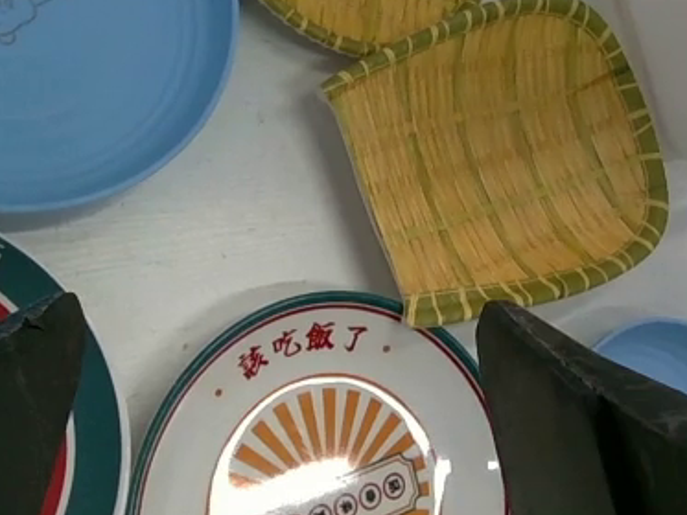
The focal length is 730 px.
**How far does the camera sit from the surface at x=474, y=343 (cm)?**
40.4 cm

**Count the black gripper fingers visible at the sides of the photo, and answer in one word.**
Two

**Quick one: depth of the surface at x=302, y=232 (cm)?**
36.2 cm

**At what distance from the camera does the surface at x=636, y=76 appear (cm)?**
48.0 cm

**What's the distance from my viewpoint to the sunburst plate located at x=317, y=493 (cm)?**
34.2 cm

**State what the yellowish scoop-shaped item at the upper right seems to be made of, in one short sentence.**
It seems to be made of woven bamboo.

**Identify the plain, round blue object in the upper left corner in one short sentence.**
It is a blue plate.

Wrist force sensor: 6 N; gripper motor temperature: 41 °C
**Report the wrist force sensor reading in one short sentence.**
The wrist force sensor reads 6 N.

